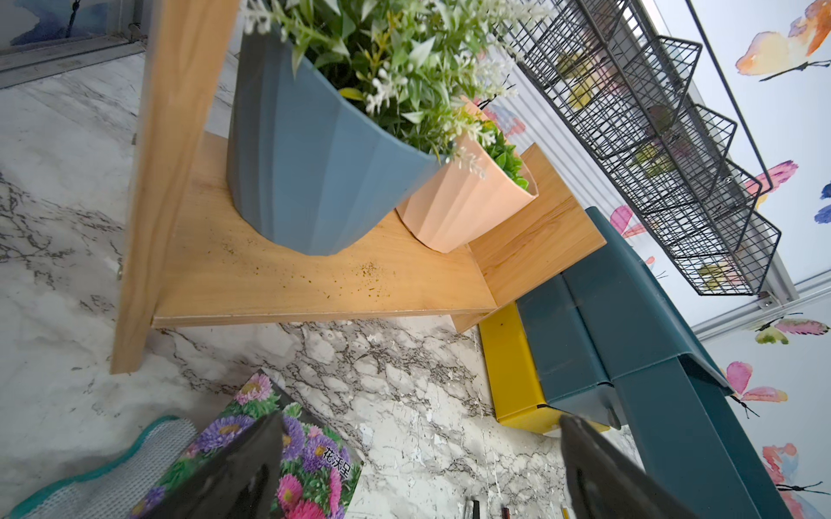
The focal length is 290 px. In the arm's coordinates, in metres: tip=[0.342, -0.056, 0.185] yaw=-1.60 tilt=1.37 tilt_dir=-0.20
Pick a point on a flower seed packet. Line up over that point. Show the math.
Flower seed packet: pixel (321, 463)
Where the gripper would land: (244, 518)
Offset right in the picture ≈ 0.036 m
Offset up in the picture ≈ 0.032 m
Picture right, in the arm's axes = (cos(yaw), sin(yaw)) = (cos(-1.60), sin(-1.60)) = (-0.029, -1.000)
Picture up, in the arm's axes = (-sin(yaw), cos(yaw)) = (1.000, -0.029)
Move = offset right × picture right + offset up × picture up = 0.036 × (-0.029, -1.000) + 0.032 × (1.000, -0.029) = (0.031, -0.037) m
New position = tip + move = (0.342, -0.056) + (0.031, -0.037) = (0.373, -0.093) m
Distance to move = √(0.031² + (-0.037)²) = 0.048 m
Lined up to begin with (within 0.02 m)? 0.048 ≥ 0.02, so no
